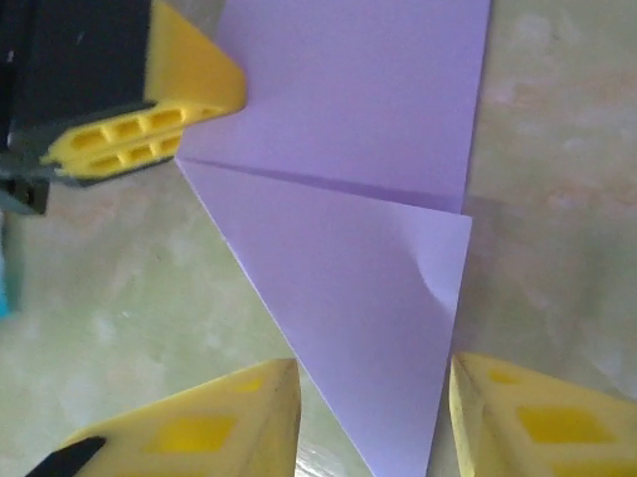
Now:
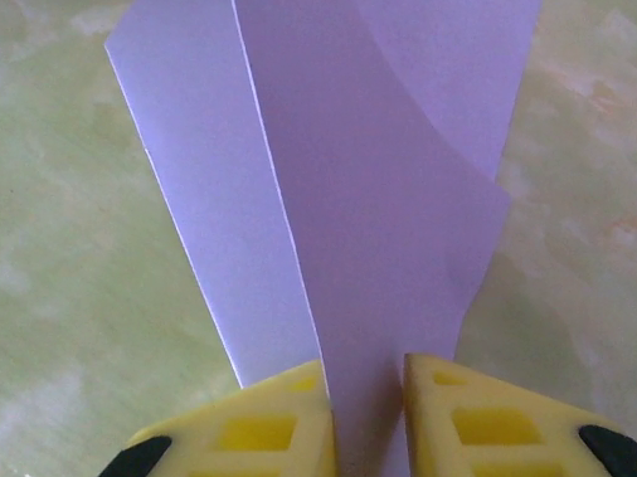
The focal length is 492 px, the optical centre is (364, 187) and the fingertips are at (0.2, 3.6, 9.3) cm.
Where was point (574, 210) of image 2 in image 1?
[512, 197]
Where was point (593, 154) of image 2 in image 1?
[521, 146]
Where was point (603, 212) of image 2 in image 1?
[537, 189]
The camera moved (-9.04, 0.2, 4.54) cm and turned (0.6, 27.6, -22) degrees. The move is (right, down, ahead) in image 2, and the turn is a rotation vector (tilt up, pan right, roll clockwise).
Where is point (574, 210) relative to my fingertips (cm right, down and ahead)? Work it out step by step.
Match in image 1: (512, 197)
Lens distortion: small
Corrected for the turn = (512, 197) rotated by (-0.6, -27.6, 22) degrees = (260, 210)
Parallax in x = 260 − 574 = -314 px
Pixels from centre = 260 − 364 = -104 px
Depth = (focal length × move right − pixels from centre × move ahead) / parallax = (492 × (-9.04) − (-104) × 4.54) / (-314) = (-4447.68 − (-472.16)) / (-314) = -3975.52 / (-314) = 12.7 cm
Right of the camera = (x − centre x) × depth / focal length = (574 − 364) × 12.7 / 492 = 5.4 cm
Down from the camera = (y − centre y) × depth / focal length = (210 − 187) × 12.7 / 492 = 0.6 cm
From the fingertips = (right, down, depth) − fingertips = (5.4, 0.6, 12.7) − (0.2, 3.6, 9.3) = (5.2, -3.0, 3.4) cm
Would closing now pinch that exact spot? no
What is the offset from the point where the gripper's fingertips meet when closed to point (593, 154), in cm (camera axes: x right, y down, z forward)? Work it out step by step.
Match in image 1: (521, 146)
Lens distortion: small
Corrected for the turn = (521, 146) rotated by (-0.6, -27.6, 22) degrees = (287, 167)
Parallax in x = 287 − 593 = -306 px
Pixels from centre = 287 − 364 = -77 px
Depth = (focal length × move right − pixels from centre × move ahead) / parallax = (492 × (-9.04) − (-77) × 4.54) / (-306) = (-4447.68 − (-349.58)) / (-306) = -4098.1 / (-306) = 13.4 cm
Right of the camera = (x − centre x) × depth / focal length = (593 − 364) × 13.4 / 492 = 6.2 cm
Down from the camera = (y − centre y) × depth / focal length = (154 − 187) × 13.4 / 492 = -0.9 cm
From the fingertips = (right, down, depth) − fingertips = (6.2, -0.9, 13.4) − (0.2, 3.6, 9.3) = (6.0, -4.5, 4.1) cm
Would closing now pinch that exact spot? no
